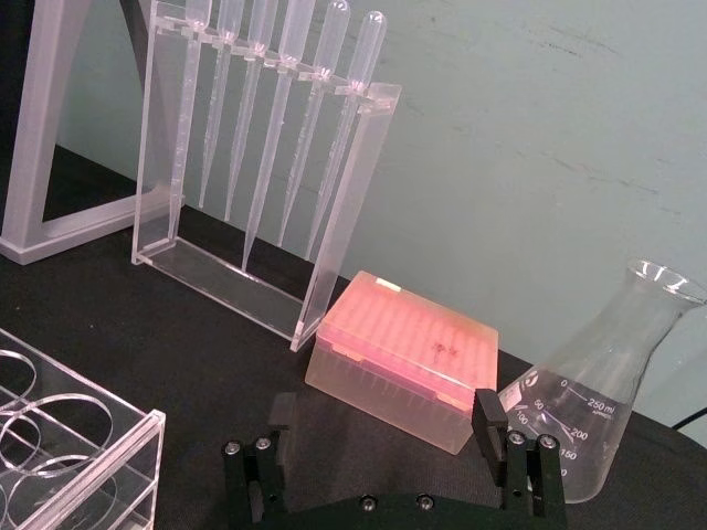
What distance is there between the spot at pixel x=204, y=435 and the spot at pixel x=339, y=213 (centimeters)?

15.0 centimeters

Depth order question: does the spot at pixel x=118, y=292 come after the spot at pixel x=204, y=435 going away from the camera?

yes

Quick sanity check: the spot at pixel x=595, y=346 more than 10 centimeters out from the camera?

yes

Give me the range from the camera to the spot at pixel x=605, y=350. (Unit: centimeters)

24.9 centimeters

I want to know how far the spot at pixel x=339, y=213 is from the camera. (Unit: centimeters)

27.2 centimeters

